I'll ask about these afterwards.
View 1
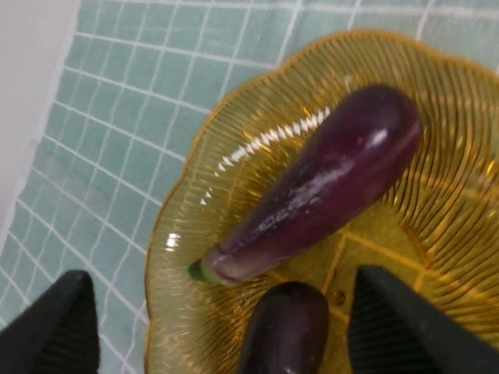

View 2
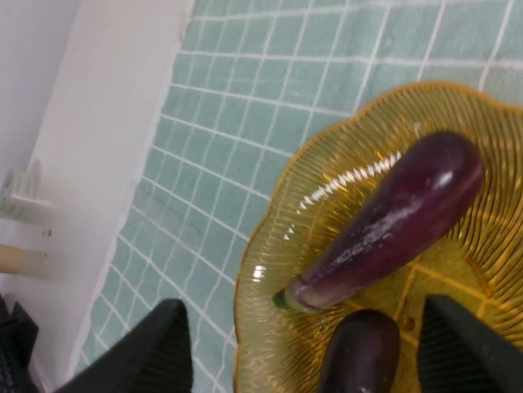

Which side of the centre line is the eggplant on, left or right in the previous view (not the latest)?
right
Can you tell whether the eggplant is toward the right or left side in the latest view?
right
